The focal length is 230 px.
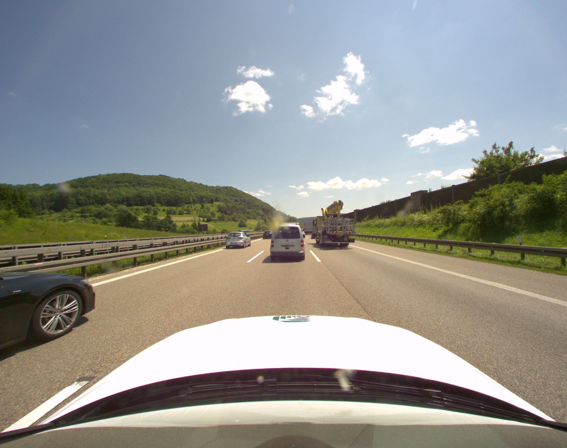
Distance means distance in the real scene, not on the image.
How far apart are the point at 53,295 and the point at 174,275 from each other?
185 inches

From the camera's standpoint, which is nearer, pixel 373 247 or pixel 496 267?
pixel 496 267

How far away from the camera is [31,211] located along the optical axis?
54832 mm

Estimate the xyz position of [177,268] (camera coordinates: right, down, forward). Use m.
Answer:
(-4.31, 1.82, 9.41)

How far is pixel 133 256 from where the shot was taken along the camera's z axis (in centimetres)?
1019

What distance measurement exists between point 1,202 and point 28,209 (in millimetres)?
5365

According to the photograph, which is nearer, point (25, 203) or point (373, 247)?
point (373, 247)

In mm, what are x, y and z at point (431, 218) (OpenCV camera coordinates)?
(14512, -556, 22116)

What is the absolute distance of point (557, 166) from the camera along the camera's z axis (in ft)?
46.1

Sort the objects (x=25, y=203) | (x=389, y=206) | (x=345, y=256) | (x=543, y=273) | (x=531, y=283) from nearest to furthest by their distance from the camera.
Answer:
1. (x=531, y=283)
2. (x=543, y=273)
3. (x=345, y=256)
4. (x=389, y=206)
5. (x=25, y=203)

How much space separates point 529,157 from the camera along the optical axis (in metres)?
19.3

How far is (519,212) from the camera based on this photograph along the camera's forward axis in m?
12.7

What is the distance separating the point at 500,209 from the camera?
13036 millimetres

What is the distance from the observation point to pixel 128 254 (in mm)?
10064

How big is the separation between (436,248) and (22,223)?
147 feet

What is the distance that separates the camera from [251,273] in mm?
8058

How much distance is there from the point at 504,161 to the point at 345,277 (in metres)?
22.4

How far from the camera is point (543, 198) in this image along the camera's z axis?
12.1 metres

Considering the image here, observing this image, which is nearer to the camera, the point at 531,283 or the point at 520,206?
the point at 531,283

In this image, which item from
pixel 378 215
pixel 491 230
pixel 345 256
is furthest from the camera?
pixel 378 215

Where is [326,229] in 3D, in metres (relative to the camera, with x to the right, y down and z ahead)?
(3.77, 0.51, 19.76)

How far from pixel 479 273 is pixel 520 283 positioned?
137cm

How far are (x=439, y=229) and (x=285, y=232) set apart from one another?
15.6 m
